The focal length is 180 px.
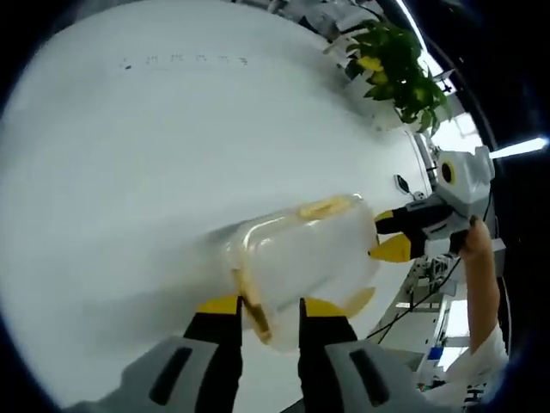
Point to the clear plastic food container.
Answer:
(305, 258)

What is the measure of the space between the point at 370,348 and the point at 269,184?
20.1 centimetres

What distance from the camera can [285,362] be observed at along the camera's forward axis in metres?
0.185

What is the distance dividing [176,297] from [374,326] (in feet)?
1.306

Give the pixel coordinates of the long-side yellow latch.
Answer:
(325,207)

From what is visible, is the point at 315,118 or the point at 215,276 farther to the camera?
the point at 315,118

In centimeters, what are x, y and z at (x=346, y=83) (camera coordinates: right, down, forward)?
(27.1, -47.6, 49.2)

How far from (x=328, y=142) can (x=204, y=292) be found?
1.038 ft

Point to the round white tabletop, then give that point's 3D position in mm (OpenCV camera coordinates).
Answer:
(155, 163), at (-121, -52, 155)

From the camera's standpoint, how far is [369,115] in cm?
42.0

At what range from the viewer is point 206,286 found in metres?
0.162

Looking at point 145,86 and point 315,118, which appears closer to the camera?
point 145,86

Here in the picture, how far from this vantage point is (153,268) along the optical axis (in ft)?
0.453

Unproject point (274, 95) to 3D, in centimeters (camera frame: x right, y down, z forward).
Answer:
(0.4, -20.4, 26.6)

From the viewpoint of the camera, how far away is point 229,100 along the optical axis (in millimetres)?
217

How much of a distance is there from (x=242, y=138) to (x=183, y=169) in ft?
0.288

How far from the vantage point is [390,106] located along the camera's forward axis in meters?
0.351

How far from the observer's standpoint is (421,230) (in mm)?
147

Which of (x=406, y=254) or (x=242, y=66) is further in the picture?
(x=242, y=66)

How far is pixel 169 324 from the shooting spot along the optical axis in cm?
13.2

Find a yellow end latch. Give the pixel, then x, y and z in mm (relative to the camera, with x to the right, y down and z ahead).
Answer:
[251, 297], at (-13, 50, 102)
